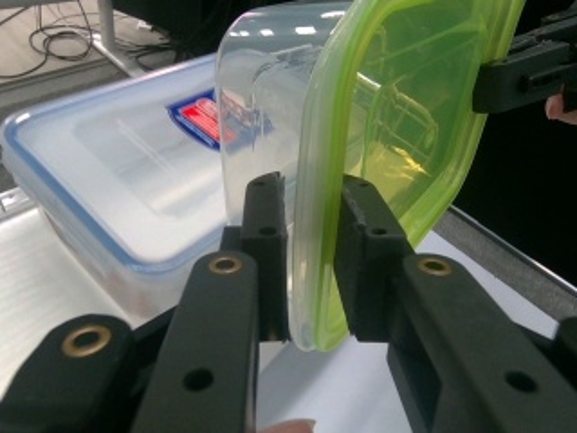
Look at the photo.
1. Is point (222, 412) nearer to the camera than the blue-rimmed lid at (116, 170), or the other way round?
Point (222, 412), I think.
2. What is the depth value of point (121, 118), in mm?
About 215 mm.
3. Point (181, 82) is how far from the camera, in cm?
About 24.9 cm from the camera.
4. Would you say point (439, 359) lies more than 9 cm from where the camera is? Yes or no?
no
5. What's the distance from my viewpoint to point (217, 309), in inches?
2.5 in.
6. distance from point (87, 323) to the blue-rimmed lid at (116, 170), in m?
Best guess: 0.143 m.
